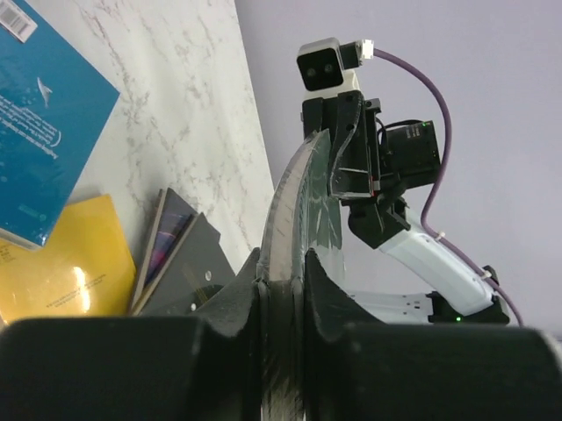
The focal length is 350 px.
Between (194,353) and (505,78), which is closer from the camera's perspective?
(194,353)

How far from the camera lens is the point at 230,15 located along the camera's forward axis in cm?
79.4

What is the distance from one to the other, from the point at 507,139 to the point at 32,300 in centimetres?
84.6

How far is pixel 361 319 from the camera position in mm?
74

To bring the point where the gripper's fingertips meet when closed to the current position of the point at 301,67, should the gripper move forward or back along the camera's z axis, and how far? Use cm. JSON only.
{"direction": "forward", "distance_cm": 19.1}

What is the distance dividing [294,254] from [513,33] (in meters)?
0.813

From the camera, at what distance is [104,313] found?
378 millimetres

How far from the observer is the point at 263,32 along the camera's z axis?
0.849 m

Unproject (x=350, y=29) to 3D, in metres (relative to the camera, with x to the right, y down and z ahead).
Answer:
(0.149, -0.418, 0.781)

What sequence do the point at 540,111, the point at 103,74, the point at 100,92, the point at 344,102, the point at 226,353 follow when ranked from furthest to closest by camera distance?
the point at 540,111
the point at 103,74
the point at 100,92
the point at 344,102
the point at 226,353

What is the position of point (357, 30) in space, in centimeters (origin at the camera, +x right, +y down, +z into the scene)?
(16.4, -41.4, 77.8)

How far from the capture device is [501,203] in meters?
0.750

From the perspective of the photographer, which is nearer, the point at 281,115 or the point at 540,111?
the point at 540,111

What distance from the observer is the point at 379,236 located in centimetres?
43.5

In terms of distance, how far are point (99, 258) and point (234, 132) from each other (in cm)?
43.1

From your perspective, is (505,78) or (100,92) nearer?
(100,92)

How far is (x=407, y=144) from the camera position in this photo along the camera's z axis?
1.229 feet

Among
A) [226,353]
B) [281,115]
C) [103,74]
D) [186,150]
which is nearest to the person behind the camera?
[226,353]

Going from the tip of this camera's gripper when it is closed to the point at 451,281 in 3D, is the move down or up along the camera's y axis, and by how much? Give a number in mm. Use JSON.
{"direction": "down", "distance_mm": 78}

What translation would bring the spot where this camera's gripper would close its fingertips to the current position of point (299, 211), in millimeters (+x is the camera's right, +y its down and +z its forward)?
(7, -19, -14)

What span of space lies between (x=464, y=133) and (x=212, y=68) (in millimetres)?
555

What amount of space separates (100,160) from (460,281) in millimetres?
498

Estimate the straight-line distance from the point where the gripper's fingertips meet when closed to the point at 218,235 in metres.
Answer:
0.457

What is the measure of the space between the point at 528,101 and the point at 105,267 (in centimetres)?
81.7

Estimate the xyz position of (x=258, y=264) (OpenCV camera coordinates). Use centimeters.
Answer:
(-0.9, 1.8, 11.8)

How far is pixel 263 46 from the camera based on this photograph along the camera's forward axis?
855mm

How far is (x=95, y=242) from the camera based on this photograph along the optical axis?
380mm
